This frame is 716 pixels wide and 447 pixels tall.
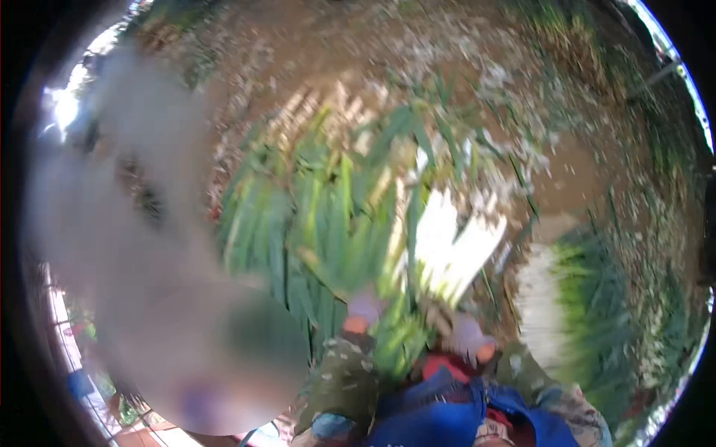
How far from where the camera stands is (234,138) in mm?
1272

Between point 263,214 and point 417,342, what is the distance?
505mm

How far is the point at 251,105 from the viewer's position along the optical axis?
1.257 meters

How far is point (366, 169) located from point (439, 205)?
0.250 meters

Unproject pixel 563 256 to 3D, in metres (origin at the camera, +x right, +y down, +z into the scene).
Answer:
(1.218, 0.186, 1.092)

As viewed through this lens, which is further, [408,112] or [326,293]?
[408,112]

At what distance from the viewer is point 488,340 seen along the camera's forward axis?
395 mm

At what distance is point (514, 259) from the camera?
117.0cm

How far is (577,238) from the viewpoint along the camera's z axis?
111.6 centimetres

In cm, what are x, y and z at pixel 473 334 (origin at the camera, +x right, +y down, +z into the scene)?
(21.5, 23.2, 42.4)

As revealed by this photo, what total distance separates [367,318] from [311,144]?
1.577 ft

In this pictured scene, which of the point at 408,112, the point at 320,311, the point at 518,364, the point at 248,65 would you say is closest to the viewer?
the point at 518,364

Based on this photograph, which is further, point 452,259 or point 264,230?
point 452,259

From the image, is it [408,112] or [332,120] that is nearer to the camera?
[332,120]

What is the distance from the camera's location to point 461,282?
24.92 inches

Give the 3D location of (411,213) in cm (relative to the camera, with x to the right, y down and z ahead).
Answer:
(10.9, -4.0, 66.2)

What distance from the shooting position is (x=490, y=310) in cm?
112.3

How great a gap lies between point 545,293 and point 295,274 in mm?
1304

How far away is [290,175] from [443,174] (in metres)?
0.488

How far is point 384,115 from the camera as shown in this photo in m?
0.725

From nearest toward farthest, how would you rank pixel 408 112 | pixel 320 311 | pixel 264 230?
pixel 264 230 → pixel 320 311 → pixel 408 112

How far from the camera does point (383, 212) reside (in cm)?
65.7

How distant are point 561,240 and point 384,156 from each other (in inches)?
51.69
